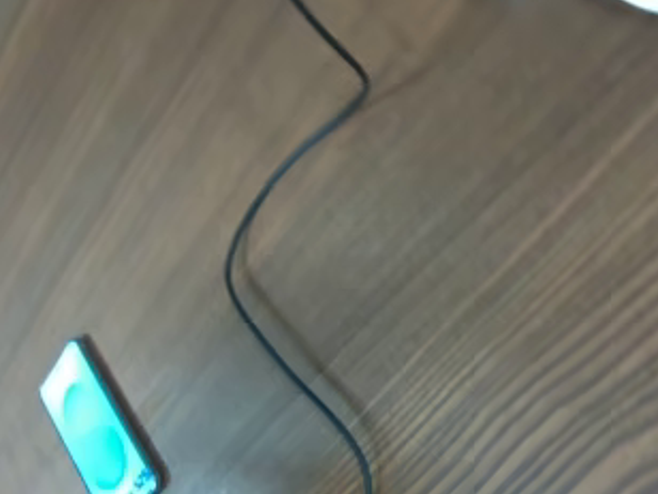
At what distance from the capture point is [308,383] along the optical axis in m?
0.417

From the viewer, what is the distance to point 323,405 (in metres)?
0.409

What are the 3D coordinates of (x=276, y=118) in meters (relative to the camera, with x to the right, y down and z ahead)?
(-0.034, -0.082, 0.455)

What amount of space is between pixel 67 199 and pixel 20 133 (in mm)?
101

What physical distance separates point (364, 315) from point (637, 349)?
149 millimetres

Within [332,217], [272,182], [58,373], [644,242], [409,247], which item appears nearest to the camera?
[644,242]

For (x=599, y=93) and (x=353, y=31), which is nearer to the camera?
(x=599, y=93)

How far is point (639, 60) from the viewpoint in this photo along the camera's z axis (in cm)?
32.9

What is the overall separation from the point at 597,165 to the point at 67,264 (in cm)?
42.2

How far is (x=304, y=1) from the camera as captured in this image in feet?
1.485

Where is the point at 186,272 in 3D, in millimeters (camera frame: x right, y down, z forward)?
(-100, 19, 488)

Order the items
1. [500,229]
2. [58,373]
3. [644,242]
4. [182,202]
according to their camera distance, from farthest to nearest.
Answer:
1. [58,373]
2. [182,202]
3. [500,229]
4. [644,242]

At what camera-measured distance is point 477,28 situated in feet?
1.244

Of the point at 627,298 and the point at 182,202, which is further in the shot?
the point at 182,202

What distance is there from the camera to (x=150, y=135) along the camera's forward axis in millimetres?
527

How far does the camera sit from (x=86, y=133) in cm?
57.4

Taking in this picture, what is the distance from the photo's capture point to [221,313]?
1.529 feet

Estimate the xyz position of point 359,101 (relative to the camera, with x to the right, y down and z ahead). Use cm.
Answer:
(1.8, -8.6, 41.8)

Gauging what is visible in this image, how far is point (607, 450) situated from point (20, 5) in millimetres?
621

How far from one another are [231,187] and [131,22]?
18.2 centimetres

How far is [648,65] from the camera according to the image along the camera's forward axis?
0.326 meters

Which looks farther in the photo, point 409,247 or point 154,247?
point 154,247

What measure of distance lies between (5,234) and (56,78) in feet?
0.486
